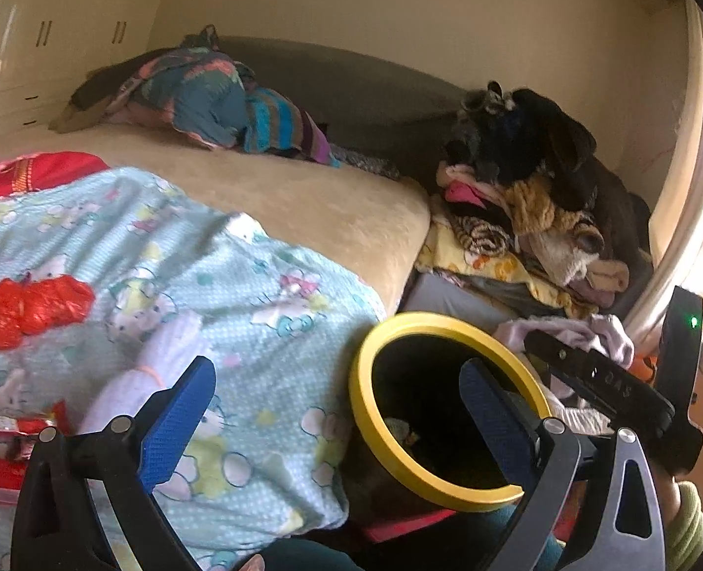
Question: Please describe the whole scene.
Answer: A bedroom has a large bed with a beige cover, a light blue cartoon-print blanket at the near side and a bundle of colorful fabric at the far side. A dark bin with a yellow rim stands beside the bed, and a big pile of clothes and cloth is heaped behind it. Two gripper fingers with blue pads reach in from the bottom of the view.

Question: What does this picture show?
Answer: It shows a gripper held near a yellow-rimmed bin beside a bed in a cluttered bedroom.

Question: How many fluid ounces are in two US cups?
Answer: 16 fluid ounces

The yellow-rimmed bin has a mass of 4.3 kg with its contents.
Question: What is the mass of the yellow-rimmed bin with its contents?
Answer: The bin and its contents have a mass of 4.3 kg.

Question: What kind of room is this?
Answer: It looks like a bedroom.

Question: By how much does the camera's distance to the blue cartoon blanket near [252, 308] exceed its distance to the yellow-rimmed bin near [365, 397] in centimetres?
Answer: 6.2cm

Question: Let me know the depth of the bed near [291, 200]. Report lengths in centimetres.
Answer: 69.5cm

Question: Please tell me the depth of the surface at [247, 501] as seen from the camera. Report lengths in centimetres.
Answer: 16.9cm

